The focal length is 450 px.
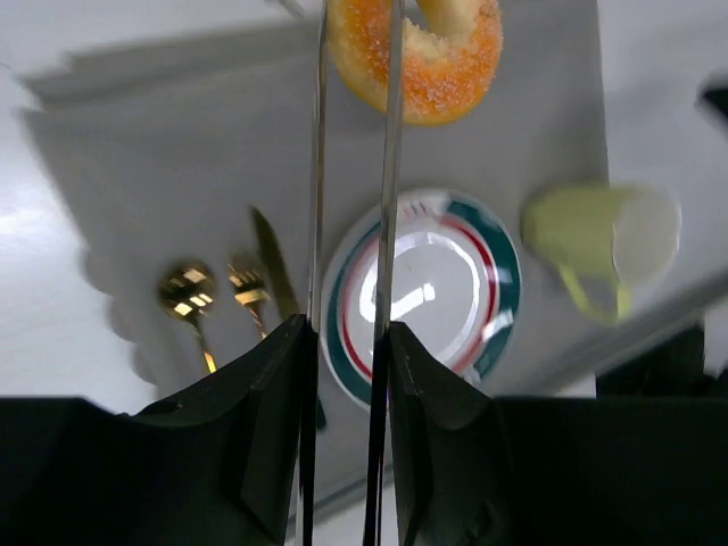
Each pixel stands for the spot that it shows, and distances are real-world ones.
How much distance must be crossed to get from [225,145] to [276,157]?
37 millimetres

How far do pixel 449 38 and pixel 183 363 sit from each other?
0.28 metres

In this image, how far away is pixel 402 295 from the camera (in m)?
0.39

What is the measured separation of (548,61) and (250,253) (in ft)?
1.05

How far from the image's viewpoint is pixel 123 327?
1.030 ft

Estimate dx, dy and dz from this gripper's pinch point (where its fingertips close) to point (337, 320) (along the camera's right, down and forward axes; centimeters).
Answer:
(-1.6, 1.8, 21.5)

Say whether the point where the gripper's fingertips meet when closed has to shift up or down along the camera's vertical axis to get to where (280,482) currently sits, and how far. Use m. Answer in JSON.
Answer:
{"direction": "down", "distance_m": 0.027}

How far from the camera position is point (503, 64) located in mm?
390

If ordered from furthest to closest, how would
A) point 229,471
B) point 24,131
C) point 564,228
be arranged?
point 564,228, point 24,131, point 229,471

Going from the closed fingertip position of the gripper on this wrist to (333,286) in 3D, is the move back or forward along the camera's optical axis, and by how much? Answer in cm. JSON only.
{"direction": "forward", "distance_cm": 20.8}

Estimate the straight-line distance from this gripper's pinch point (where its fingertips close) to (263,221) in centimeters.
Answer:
20.9

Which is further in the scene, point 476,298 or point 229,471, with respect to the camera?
point 476,298

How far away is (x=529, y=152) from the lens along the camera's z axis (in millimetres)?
422

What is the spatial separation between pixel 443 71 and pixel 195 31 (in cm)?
18.9

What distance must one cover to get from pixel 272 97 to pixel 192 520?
313 mm

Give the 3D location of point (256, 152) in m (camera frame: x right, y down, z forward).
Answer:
(-0.078, -0.091, 0.325)

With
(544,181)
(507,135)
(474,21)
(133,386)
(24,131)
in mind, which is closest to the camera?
(474,21)

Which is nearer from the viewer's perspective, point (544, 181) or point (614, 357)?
point (544, 181)

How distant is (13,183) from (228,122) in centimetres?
13.8

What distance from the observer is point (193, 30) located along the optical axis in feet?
0.98

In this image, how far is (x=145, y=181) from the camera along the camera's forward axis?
299mm

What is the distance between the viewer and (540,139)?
42.4cm

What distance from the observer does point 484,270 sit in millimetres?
422

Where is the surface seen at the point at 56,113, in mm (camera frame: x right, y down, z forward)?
(-191, -102, 274)

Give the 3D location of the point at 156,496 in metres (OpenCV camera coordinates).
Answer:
(-0.023, 0.024, 0.048)

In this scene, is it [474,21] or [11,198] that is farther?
[11,198]

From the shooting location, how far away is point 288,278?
13.90 inches
